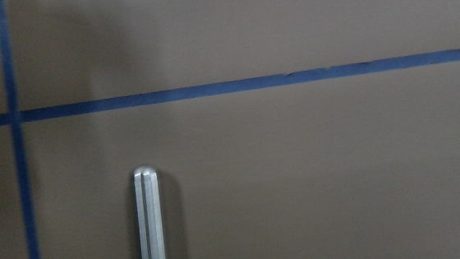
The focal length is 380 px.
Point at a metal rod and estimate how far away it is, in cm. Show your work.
Pixel: (153, 250)
Opposite edges: (141, 255), (165, 252)
Span in the image = √((165 − 141)² + (255 − 252)²) = 24 px
True span ≈ 1.9 cm
Distance = focal length × true span ÷ span in the image = 380 × 1.9 ÷ 24 = 30.1 cm
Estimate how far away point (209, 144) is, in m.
0.314
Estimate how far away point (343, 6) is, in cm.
31.0
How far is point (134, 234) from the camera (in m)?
0.316
